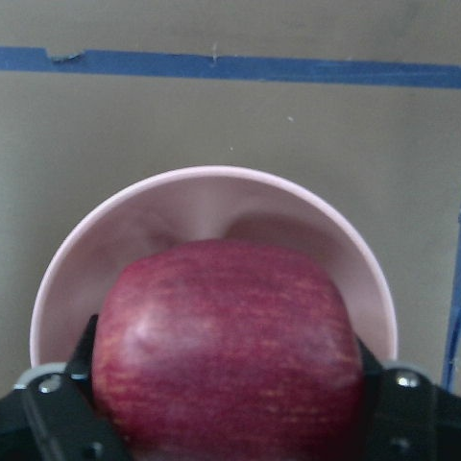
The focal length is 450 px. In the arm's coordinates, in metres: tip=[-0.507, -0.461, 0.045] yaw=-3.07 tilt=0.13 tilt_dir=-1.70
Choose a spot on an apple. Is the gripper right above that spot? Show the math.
Apple: at (226, 354)
Where the gripper would land: (214, 337)
Error right in the picture ≈ -0.002 m
Error up in the picture ≈ 0.015 m (measured parallel to the ground, though from here the point appears below the landing spot)
Picture right, in the arm's axes = (cos(yaw), sin(yaw)) = (cos(-3.07), sin(-3.07)) = (-0.997, -0.072)
Picture up, in the arm's axes = (-sin(yaw), cos(yaw)) = (0.072, -0.997)
Move = error right × picture right + error up × picture up = -0.002 × (-0.997, -0.072) + 0.015 × (0.072, -0.997) = (0.003, -0.015) m
New position = tip + move = (-0.507, -0.461) + (0.003, -0.015) = (-0.504, -0.476) m
Distance to move = √(0.003² + (-0.015)²) = 0.015 m
Lined up (within 0.02 m)? 0.015 < 0.02, so yes
